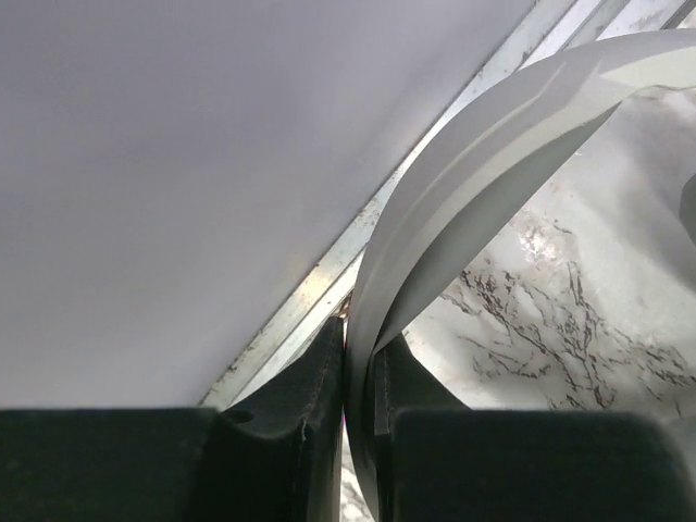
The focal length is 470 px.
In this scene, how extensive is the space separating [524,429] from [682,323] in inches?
8.61

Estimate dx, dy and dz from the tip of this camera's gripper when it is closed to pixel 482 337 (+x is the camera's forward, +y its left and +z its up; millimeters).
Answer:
(78, -61, -17)

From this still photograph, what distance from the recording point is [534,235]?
216mm

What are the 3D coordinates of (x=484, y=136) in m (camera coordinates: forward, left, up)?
(0.098, -0.029, 0.026)

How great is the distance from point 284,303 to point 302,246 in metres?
0.055

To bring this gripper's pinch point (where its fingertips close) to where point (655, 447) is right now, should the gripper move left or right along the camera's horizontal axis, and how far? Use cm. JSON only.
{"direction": "right", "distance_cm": 1.7}

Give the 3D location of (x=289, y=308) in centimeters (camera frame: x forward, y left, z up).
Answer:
(29.4, 3.5, -2.9)

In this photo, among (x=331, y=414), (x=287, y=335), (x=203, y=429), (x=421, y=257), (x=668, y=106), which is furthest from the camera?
(x=287, y=335)

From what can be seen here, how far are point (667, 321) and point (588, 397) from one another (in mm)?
50

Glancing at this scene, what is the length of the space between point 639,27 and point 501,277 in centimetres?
12.9

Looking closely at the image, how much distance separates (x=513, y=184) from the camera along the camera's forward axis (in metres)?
0.096

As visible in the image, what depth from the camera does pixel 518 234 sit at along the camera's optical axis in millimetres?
218

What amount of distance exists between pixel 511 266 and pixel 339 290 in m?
0.101

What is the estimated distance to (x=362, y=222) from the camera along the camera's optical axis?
275 mm

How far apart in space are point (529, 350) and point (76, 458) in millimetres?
218

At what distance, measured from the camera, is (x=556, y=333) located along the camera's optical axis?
0.217 metres

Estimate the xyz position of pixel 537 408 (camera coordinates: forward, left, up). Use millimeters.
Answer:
(222, -93, -72)

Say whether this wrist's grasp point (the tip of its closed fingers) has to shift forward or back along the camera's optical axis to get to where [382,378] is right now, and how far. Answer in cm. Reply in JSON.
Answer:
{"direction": "back", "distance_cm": 5.7}

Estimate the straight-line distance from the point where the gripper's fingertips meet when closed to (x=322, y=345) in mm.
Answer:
36

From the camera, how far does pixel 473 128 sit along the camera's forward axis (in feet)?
0.335

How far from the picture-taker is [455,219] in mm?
97

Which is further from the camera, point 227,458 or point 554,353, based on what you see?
point 554,353

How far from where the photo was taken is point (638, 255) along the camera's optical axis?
8.00 inches

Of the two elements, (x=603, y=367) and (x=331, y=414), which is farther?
(x=603, y=367)

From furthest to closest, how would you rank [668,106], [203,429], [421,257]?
[668,106]
[421,257]
[203,429]

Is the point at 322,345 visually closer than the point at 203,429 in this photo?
No

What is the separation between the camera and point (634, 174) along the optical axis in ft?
0.661
